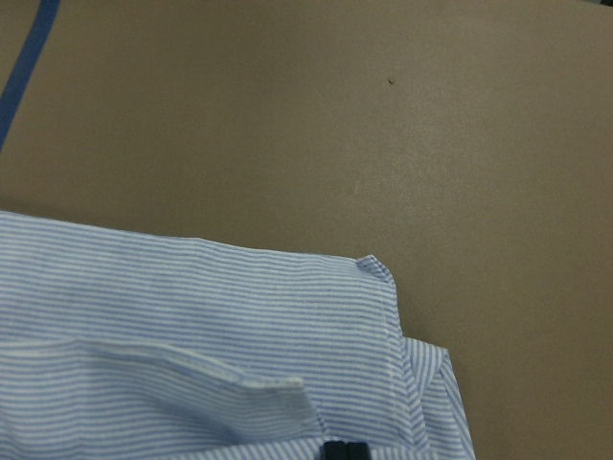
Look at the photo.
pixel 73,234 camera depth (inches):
7.7
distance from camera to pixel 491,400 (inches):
7.8
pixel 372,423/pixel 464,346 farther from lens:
pixel 464,346
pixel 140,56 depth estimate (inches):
9.0
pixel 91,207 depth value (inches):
8.1
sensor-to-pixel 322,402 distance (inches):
6.9
